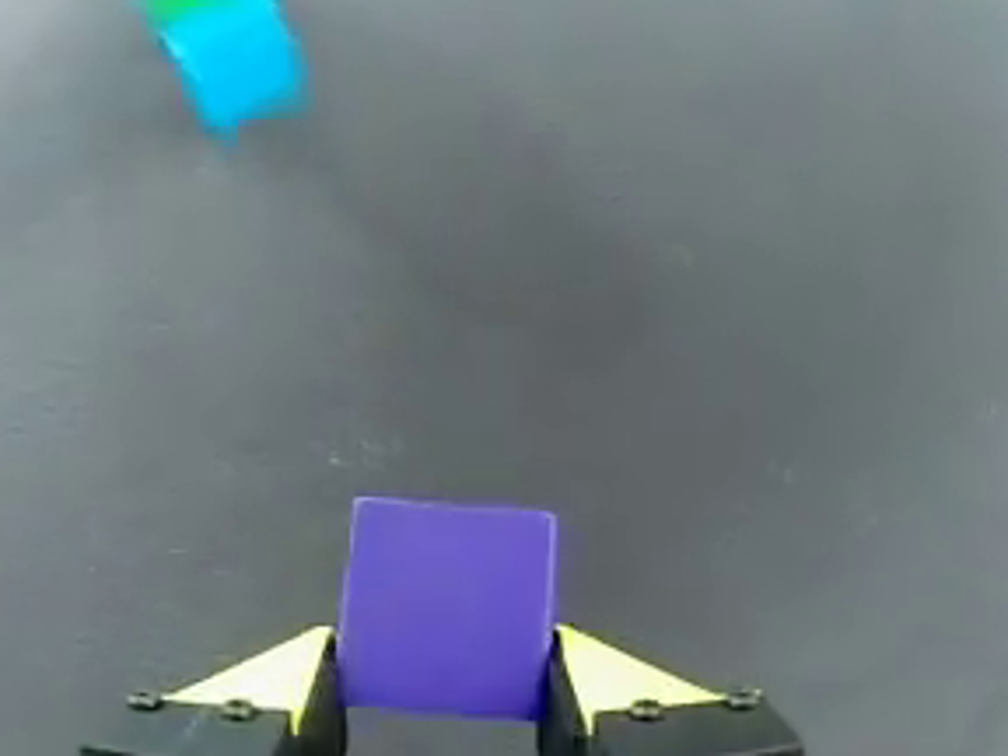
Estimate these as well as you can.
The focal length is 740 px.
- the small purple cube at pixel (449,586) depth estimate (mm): 104
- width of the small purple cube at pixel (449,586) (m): 0.031
